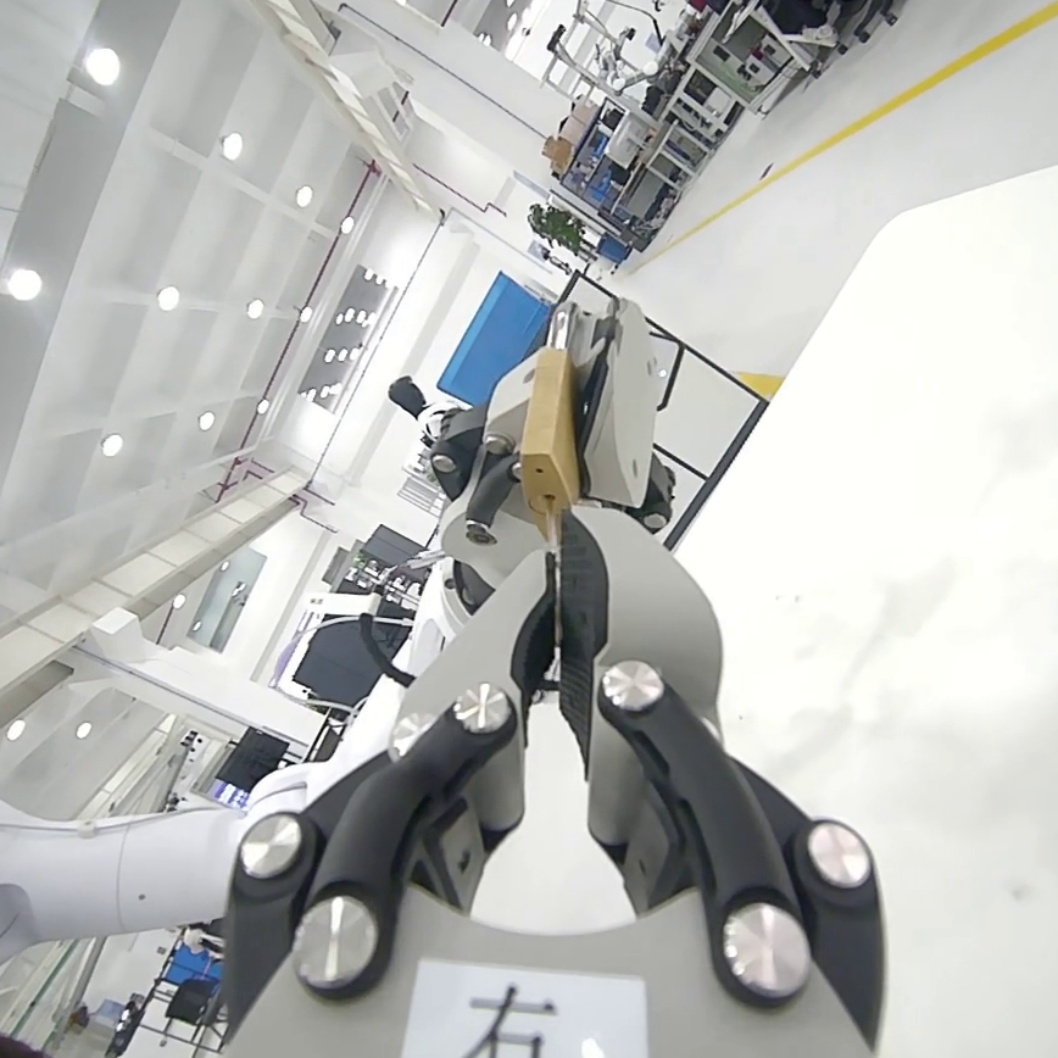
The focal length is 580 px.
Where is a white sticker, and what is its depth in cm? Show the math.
Location: (494, 1039)
Endpoints: (406, 1033), (648, 1054)
Apparent size = sqrt((648 - 406)^2 + (1054 - 1033)^2) = 243 px
Actual size ≈ 2.5 cm
Distance from the camera = focal length * actual size / apparent size = 580 * 2.5 / 243 = 6.0 cm
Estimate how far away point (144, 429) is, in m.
4.659
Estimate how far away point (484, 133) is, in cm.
485.1
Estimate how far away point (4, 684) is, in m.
3.531
